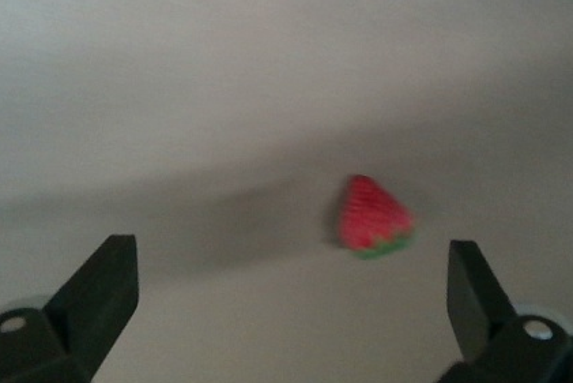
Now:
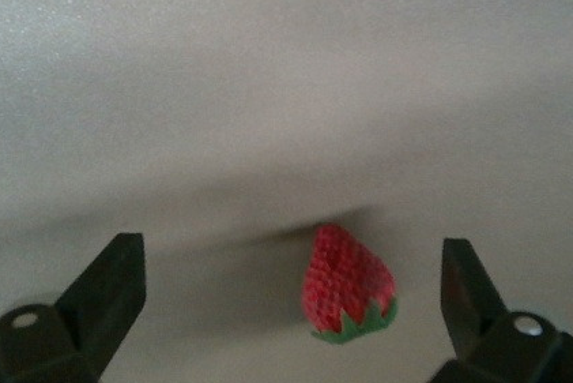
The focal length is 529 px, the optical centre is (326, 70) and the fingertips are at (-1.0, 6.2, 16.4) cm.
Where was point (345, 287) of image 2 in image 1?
[376, 218]
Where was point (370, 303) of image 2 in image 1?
[395, 230]
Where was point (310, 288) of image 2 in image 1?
[346, 218]
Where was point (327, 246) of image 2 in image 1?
[360, 189]
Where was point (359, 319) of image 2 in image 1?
[386, 241]
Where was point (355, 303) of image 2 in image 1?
[383, 229]
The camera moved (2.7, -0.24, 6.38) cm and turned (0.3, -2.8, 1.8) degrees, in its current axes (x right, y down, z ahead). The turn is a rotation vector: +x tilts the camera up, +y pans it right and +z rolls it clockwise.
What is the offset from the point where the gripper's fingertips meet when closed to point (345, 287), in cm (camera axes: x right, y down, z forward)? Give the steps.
Match in image 1: (376, 218)
Lens distortion: small
Without the rotation = (376, 218) rotated by (-0.3, 2.8, -1.8) degrees = (407, 220)
Shift in y = 220 - 287 = -67 px
Pixels from centre = 220 - 70 = 150 px
Depth = (focal length * move down - pixels from centre * move ahead) / shift = (529 * (-0.24) - 150 * 6.38) / (-67) = (-126.96 - 957) / (-67) = -1083.96 / (-67) = 16.2 cm
Right of the camera = (x - centre x) * depth / focal length = (345 - 326) * 16.2 / 529 = 0.6 cm
Down from the camera = (y - centre y) * depth / focal length = (287 - 70) * 16.2 / 529 = 6.6 cm
Offset = (right, down, depth) - fingertips = (0.6, 6.6, 16.2) - (-1.0, 6.2, 16.4) = (1.6, 0.4, -0.2) cm
Would closing now pinch that exact spot? yes
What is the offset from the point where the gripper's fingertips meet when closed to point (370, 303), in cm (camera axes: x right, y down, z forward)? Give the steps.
Match in image 1: (395, 230)
Lens distortion: small
Without the rotation = (395, 230) rotated by (-0.3, 2.8, -1.8) degrees = (427, 232)
Shift in y = 232 - 303 = -71 px
Pixels from centre = 232 - 70 = 162 px
Depth = (focal length * move down - pixels from centre * move ahead) / shift = (529 * (-0.24) - 162 * 6.38) / (-71) = (-126.96 - 1033.56) / (-71) = -1160.52 / (-71) = 16.3 cm
Right of the camera = (x - centre x) * depth / focal length = (370 - 326) * 16.3 / 529 = 1.4 cm
Down from the camera = (y - centre y) * depth / focal length = (303 - 70) * 16.3 / 529 = 7.2 cm
Offset = (right, down, depth) - fingertips = (1.4, 7.2, 16.3) - (-1.0, 6.2, 16.4) = (2.4, 1.0, -0.1) cm
Would closing now pinch that exact spot? maybe
